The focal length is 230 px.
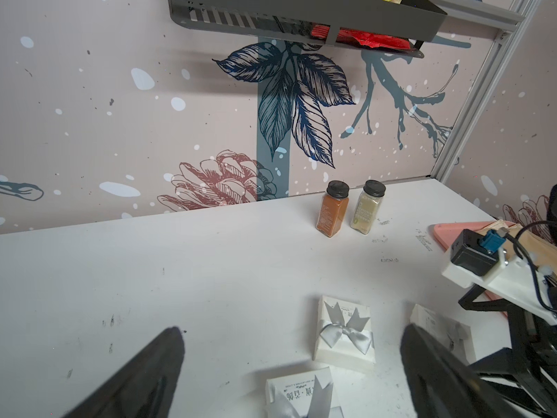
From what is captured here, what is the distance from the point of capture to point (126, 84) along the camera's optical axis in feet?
1.312

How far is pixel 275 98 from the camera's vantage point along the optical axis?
497 millimetres

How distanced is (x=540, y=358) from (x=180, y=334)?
29.3 cm

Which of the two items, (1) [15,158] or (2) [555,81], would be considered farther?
(2) [555,81]

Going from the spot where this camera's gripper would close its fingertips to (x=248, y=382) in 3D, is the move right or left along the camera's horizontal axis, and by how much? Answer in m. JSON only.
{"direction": "left", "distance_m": 0.041}

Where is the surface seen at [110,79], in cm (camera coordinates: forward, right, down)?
(38.9, -26.8, -19.5)

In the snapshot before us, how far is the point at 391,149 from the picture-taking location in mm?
689

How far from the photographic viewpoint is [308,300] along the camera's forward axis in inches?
15.01

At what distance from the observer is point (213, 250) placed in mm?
447

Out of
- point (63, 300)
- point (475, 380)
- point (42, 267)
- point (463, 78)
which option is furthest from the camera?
point (463, 78)

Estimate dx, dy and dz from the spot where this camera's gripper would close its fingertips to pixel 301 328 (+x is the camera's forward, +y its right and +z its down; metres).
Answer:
(0.248, 0.030, 0.114)

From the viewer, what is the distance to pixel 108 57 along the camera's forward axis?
374 mm

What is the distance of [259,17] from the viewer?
0.309m

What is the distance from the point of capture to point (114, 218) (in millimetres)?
509

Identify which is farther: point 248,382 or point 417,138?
point 417,138

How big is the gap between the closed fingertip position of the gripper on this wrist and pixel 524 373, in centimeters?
23.5

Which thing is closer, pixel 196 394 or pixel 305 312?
pixel 196 394

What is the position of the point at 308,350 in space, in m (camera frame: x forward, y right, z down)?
(0.323, 0.043, 0.181)

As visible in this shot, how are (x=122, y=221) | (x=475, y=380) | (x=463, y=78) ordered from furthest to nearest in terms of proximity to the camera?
1. (x=463, y=78)
2. (x=122, y=221)
3. (x=475, y=380)

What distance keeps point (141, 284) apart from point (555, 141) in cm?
93.0

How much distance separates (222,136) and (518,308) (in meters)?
0.512

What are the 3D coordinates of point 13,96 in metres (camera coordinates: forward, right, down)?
(0.362, -0.385, -0.154)

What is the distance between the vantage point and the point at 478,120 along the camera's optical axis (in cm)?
67.1

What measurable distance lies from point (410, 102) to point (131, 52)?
0.642 meters

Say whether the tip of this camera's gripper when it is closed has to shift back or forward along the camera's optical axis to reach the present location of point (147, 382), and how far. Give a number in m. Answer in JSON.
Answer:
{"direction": "back", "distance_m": 0.019}

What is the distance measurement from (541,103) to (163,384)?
877mm

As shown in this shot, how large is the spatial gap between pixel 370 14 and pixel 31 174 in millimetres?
585
